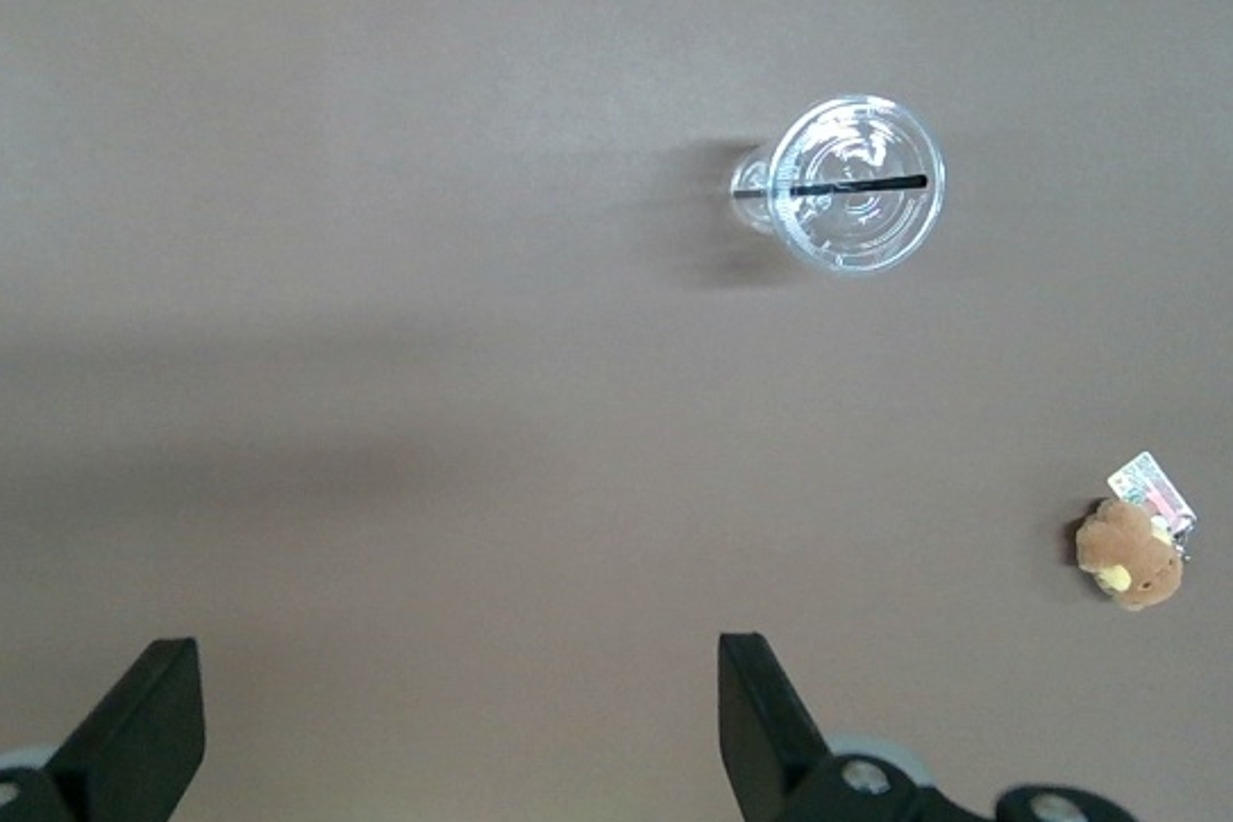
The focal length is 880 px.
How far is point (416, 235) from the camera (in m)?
0.604
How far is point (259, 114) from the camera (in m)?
0.589
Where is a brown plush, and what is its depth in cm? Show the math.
Position in the image: (1127, 548)
Edges: (1091, 517), (1172, 593)
Apparent span = sqrt((1172 - 1091)^2 + (593 - 517)^2) = 111 px
True span: about 7.5 cm
Distance from the camera = focal length * true span / apparent span = 880 * 7.5 / 111 = 59.5 cm
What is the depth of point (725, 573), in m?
0.647
